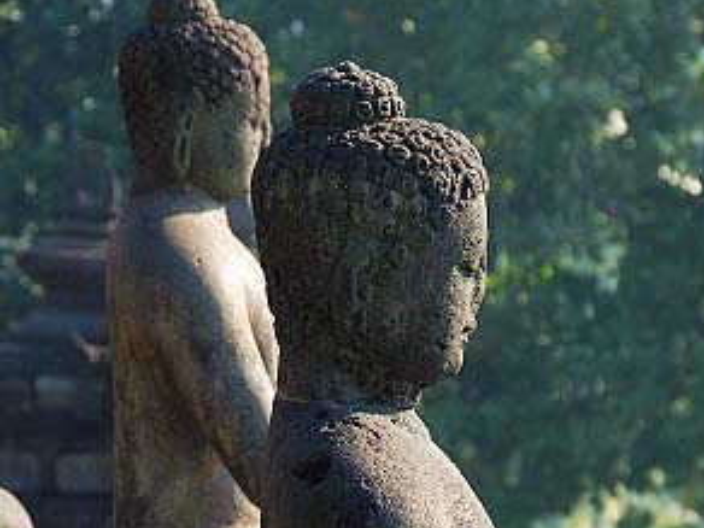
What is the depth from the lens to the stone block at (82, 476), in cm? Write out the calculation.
Opposite edges: (54, 473), (112, 473)
Actual size parallel to the image plane ≈ 26.9 cm
Size in the image = 112 - 54 = 58 px
Focal length ≈ 4850 px
Distance from the camera = focal length × actual size / size in the image = 4850 × 26.9 / 58 = 2249.4 cm
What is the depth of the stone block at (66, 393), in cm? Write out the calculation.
Opposite edges: (33, 394), (108, 398)
Actual size parallel to the image plane ≈ 35.6 cm
Size in the image = √((108 - 33)² + (398 - 394)²) = 75 px
Distance from the camera = focal length × actual size / size in the image = 4850 × 35.6 / 75 = 2302.1 cm
